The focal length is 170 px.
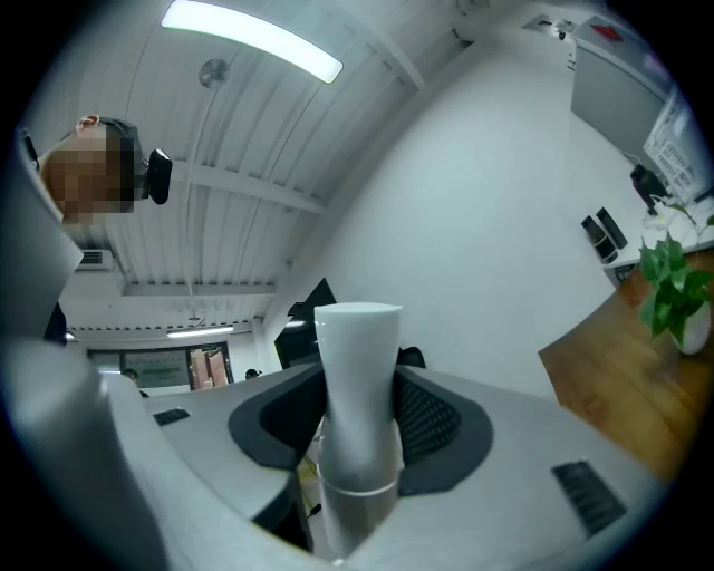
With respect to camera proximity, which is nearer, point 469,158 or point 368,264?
point 469,158

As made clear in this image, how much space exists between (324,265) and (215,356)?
3.569 meters

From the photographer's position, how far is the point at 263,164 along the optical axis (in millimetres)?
1227

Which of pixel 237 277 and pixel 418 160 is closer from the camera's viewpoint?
pixel 418 160

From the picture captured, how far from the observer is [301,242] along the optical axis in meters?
2.188

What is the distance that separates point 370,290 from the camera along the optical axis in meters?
1.364

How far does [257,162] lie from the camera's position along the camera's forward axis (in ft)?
3.872

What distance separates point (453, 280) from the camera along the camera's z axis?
92.8cm

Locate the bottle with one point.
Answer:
(358, 367)

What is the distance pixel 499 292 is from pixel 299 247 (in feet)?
7.304

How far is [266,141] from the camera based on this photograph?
1.066 m

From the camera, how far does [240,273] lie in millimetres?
2213

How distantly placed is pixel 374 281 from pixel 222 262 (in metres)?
2.038

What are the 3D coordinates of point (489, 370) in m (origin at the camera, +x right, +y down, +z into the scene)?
(0.743, 0.506, 0.754)

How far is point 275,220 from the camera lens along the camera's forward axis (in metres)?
1.797

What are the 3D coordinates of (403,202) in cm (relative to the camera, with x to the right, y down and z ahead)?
(32.7, -59.4, 115.6)

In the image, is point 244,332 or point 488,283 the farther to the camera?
point 244,332

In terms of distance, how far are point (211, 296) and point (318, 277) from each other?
1.742 metres
